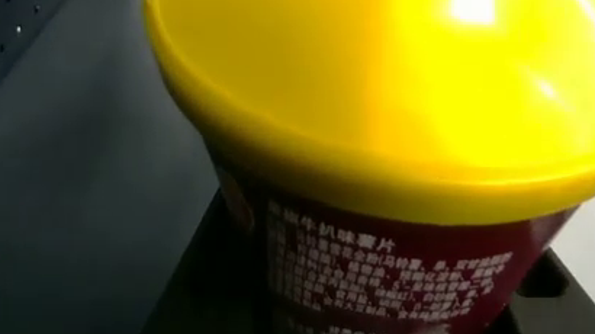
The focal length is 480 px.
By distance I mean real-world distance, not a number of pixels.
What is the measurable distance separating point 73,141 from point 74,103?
37mm

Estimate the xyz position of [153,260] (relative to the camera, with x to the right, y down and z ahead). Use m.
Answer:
(-0.078, 0.051, 0.261)

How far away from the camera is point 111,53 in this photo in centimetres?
37.9

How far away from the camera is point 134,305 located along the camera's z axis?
0.244m

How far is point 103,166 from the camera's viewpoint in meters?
0.304

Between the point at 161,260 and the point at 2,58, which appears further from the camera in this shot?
the point at 2,58

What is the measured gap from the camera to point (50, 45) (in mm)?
387

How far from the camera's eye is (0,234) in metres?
0.271

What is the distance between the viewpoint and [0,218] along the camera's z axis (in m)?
0.279

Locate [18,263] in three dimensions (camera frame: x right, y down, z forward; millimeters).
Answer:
(-149, 52, 260)

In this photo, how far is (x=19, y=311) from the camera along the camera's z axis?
0.795ft

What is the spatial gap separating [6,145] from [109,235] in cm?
10.8

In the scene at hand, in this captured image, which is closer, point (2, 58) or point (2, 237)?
point (2, 237)

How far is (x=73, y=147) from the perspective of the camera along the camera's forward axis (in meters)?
0.314

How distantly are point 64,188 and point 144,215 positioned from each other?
0.056 metres

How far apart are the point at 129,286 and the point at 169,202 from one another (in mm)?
55

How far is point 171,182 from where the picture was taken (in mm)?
296

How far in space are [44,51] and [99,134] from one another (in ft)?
0.372

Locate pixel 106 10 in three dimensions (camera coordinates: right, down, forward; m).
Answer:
(-0.164, -0.135, 0.419)

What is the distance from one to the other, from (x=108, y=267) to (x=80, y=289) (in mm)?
17
